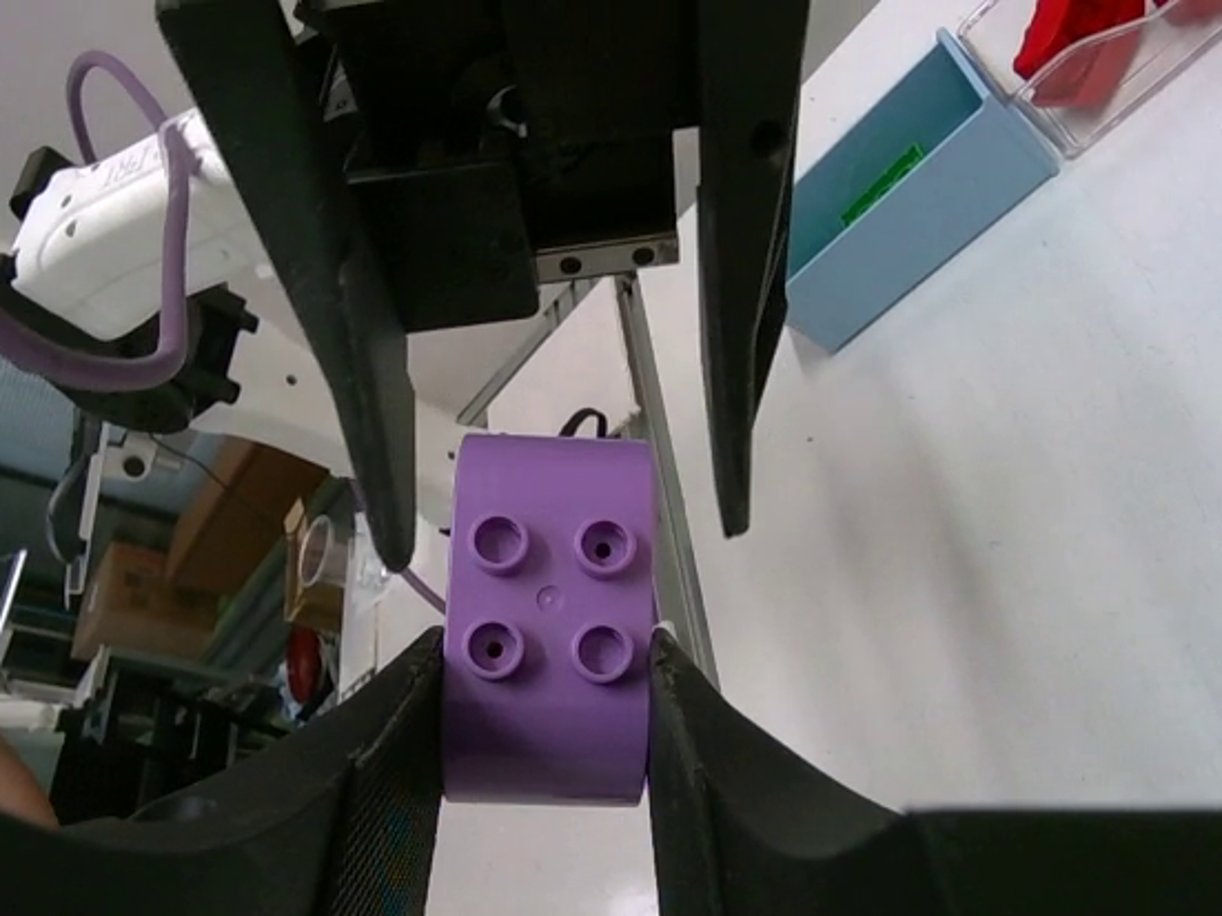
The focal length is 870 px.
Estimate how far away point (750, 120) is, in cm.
16.8
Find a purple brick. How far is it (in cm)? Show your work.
Location: (544, 666)
Opposite edges: (544, 804), (555, 438)
Apparent span = sqrt((555 - 544)^2 + (804 - 438)^2) = 366 px
Actual span ≈ 5.8 cm
Distance = focal length * actual span / apparent span = 870 * 5.8 / 366 = 13.8 cm
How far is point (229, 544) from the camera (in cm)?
424.4
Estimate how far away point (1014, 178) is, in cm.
48.3
